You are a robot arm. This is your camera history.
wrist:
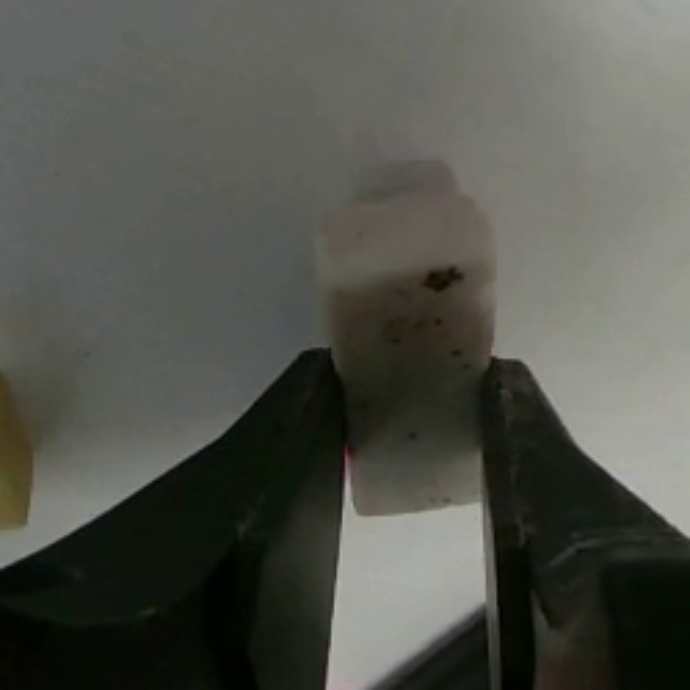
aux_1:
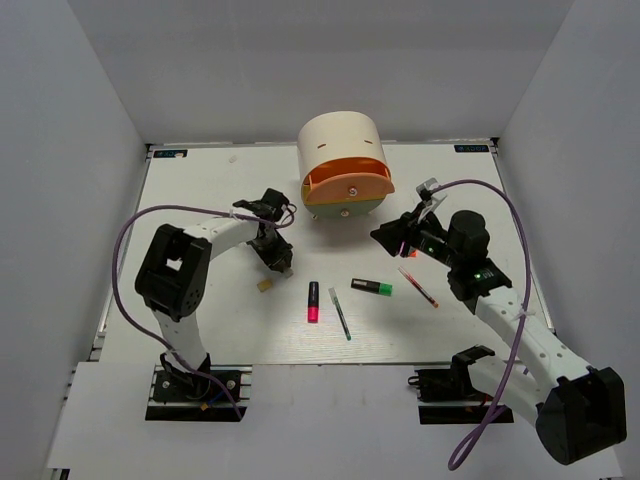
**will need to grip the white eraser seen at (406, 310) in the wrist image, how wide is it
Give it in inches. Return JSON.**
{"answer_in": 0.8}

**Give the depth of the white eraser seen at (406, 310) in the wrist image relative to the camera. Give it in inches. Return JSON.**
{"answer_in": 4.9}

